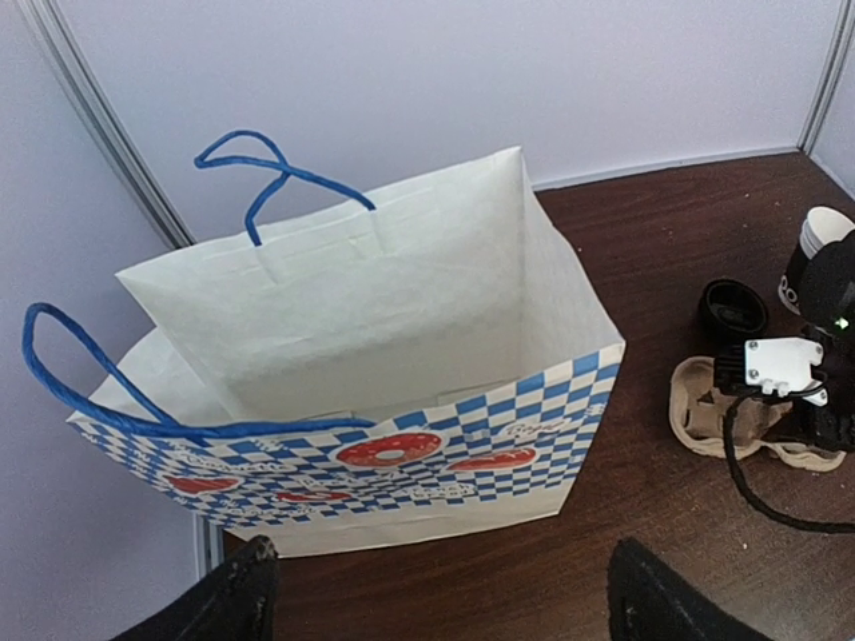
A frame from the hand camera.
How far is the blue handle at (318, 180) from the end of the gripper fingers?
19.6 centimetres
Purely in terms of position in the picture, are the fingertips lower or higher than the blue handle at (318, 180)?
lower
